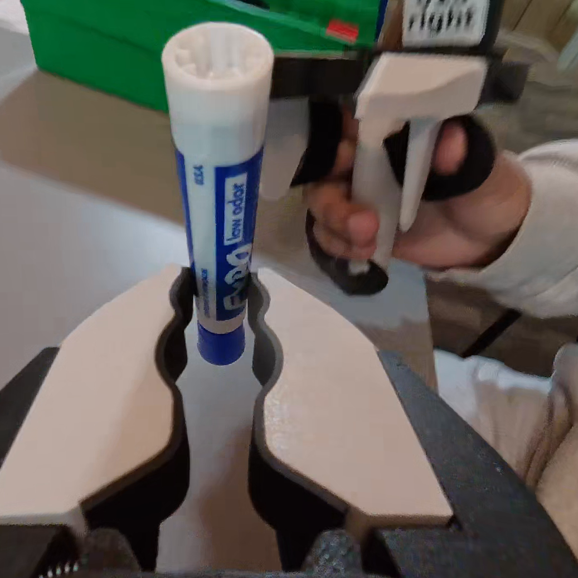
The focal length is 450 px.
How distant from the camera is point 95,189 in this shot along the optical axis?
11.82 inches

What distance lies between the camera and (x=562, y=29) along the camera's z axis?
3.875 meters

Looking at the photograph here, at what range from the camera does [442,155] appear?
18.9 centimetres

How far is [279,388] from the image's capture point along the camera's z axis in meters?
0.084

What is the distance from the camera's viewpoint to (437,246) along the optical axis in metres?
0.275

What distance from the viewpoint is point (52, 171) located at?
0.300m

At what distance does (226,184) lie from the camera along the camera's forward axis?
91 millimetres

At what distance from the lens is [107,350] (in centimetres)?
8.9
